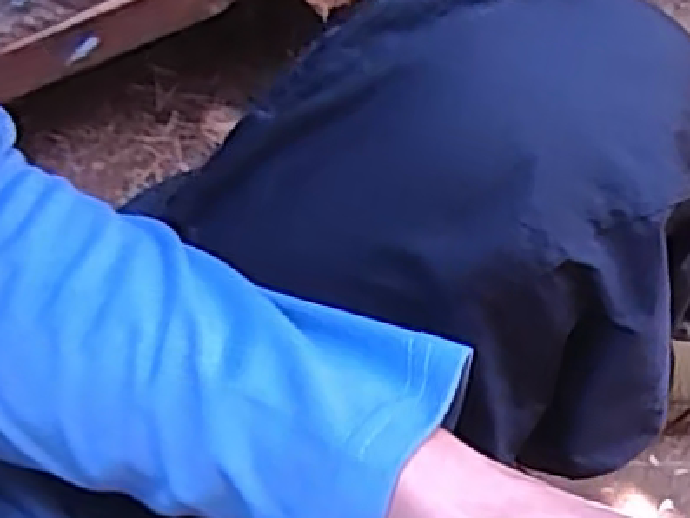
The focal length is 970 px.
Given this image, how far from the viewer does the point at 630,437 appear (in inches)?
13.28

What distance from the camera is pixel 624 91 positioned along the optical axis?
27.3cm

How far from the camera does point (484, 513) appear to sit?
252 millimetres

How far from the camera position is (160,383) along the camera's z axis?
0.32 m

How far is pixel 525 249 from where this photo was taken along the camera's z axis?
10.90 inches

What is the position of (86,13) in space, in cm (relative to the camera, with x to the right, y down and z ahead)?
(-13.6, -13.8, 58.7)

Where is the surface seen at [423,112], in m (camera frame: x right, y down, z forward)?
(0.025, -0.045, 0.299)

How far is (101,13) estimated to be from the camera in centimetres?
59.2

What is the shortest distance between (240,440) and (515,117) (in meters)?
0.12

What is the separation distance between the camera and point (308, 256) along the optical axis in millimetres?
332

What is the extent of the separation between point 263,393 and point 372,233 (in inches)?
2.26

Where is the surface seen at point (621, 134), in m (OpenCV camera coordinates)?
(0.080, -0.036, 0.271)

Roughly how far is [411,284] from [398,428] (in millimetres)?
48

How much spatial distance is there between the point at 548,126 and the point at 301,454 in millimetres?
116

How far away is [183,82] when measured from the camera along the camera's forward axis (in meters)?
0.83

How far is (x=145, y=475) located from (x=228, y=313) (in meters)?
0.05

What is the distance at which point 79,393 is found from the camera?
1.086ft
